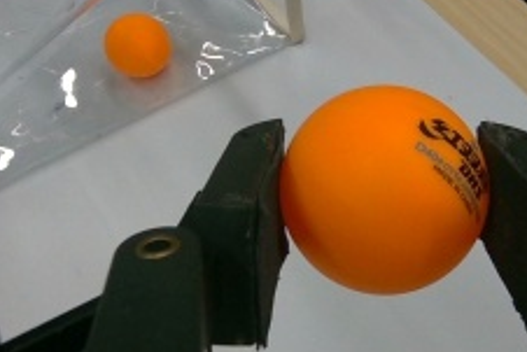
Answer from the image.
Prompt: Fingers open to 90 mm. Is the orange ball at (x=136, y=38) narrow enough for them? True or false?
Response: True.

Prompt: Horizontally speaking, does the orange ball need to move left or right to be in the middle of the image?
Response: Right.

